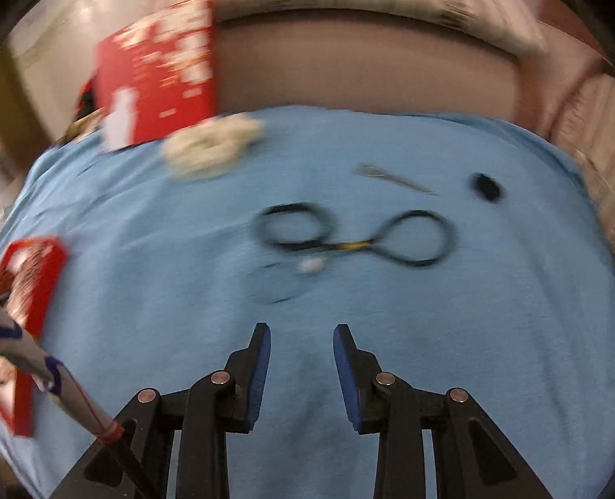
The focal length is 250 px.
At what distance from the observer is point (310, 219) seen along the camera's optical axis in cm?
21.5

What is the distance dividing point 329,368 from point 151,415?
119mm

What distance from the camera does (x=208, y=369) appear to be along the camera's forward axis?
5.86 inches

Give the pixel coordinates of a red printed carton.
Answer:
(159, 72)

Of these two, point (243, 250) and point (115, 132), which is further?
point (115, 132)

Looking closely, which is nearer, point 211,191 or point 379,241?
point 379,241

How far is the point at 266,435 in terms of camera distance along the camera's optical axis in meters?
0.12

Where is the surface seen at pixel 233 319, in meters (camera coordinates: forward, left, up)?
(0.169, 0.053, -0.050)

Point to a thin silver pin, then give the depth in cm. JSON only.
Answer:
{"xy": [394, 179], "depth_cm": 24.3}

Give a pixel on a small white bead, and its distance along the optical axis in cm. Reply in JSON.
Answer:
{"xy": [311, 265], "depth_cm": 19.1}

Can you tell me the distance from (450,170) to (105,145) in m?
0.60

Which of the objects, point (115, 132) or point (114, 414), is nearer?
point (114, 414)

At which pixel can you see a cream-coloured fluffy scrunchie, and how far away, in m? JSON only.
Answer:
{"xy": [212, 147], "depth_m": 0.261}

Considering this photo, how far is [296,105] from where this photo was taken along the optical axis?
1.245 ft

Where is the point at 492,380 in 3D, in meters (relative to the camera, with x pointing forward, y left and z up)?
(0.129, -0.140, -0.094)

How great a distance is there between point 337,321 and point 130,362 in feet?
0.56

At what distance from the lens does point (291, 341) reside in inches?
6.31

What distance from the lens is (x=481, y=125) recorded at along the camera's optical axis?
12.80 inches

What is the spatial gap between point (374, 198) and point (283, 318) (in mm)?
140

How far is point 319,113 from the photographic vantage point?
34.7cm

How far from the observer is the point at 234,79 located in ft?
1.15
